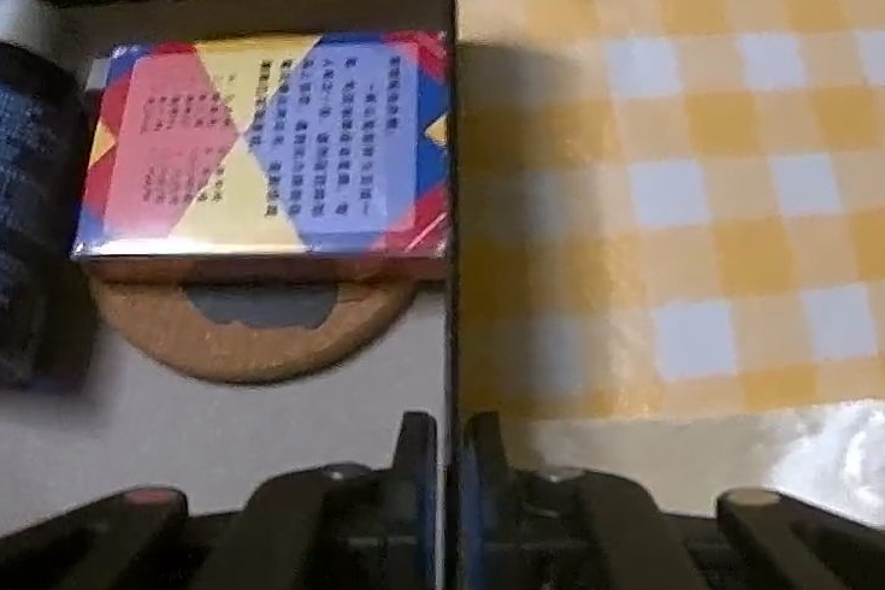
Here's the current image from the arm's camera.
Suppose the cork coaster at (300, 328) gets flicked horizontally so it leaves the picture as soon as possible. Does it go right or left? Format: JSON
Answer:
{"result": "left"}
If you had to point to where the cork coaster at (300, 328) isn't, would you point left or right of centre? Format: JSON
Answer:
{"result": "right"}
